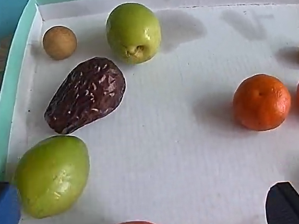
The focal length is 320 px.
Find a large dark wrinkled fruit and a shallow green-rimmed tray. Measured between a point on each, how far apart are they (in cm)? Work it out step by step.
Large dark wrinkled fruit: at (87, 94), depth ≈ 18.9 cm
Shallow green-rimmed tray: at (10, 73), depth ≈ 20.7 cm
Difference in the image plane ≈ 6.0 cm
Depth difference = 20.7 - 18.9 = 1.8 cm
Total distance = √(difference in the image plane² + depth difference²) = √(6.0² + 1.8²) = 6.3 cm
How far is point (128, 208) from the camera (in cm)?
17.6
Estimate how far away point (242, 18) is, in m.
0.265
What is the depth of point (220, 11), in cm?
27.1
